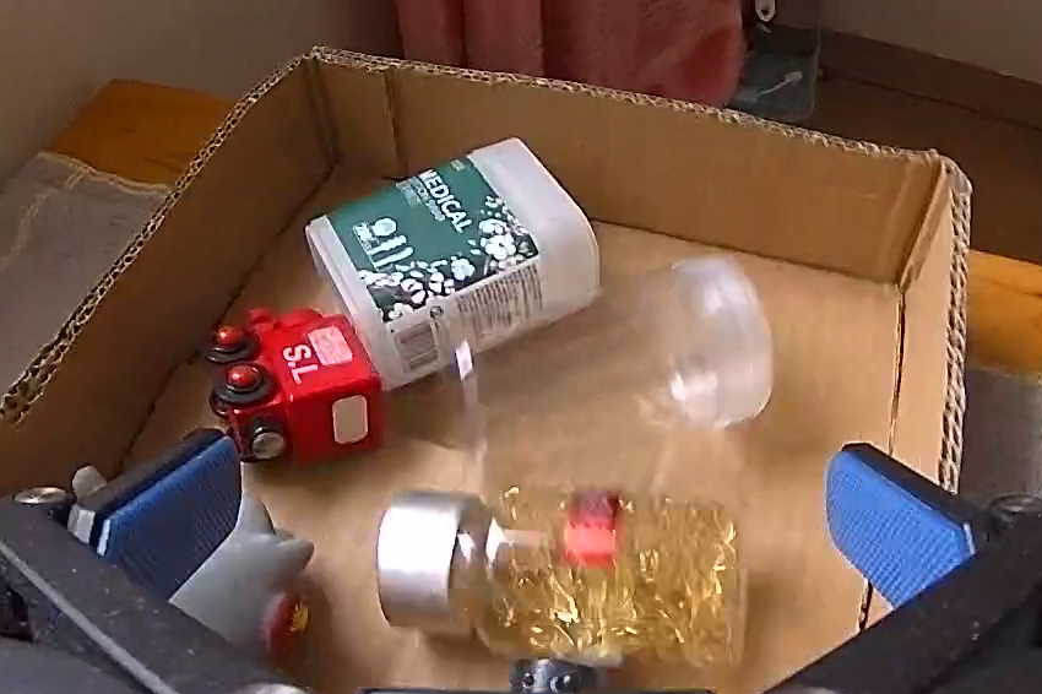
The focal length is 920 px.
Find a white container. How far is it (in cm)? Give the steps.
Pixel: (482, 251)
Endpoints: (342, 308), (578, 207)
Span in the image = √((578 - 342)² + (308 - 207)²) = 257 px
Real span ≈ 8.3 cm
Depth = focal length · real span / span in the image = 920 · 8.3 / 257 = 29.7 cm
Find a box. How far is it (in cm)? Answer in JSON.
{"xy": [850, 240], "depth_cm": 32.3}
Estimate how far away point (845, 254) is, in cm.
32.8
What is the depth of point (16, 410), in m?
0.23
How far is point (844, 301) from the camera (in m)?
0.33
